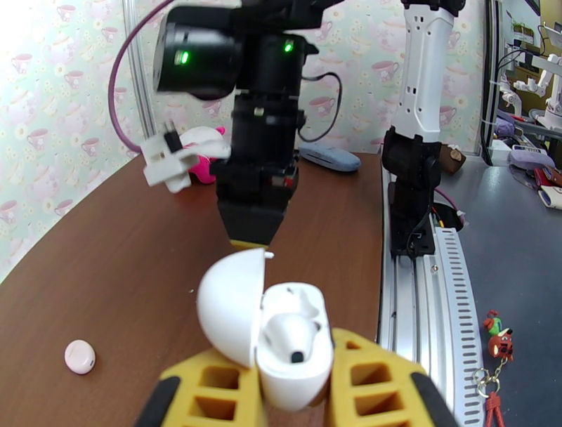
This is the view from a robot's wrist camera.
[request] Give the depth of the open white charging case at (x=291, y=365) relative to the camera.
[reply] I'd say 6.4 centimeters.
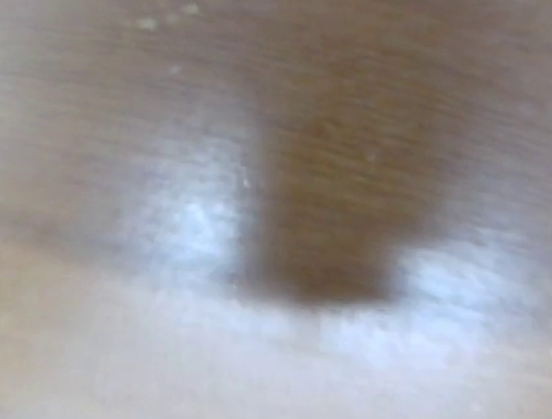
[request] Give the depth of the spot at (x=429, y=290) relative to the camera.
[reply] I'd say 11.6 centimeters.
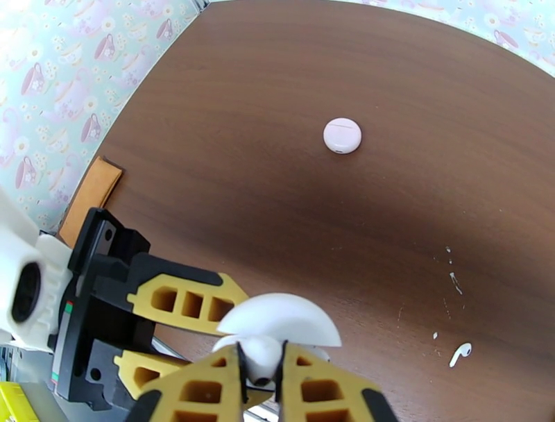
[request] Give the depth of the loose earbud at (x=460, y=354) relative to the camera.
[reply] I'd say 23.7 centimeters.
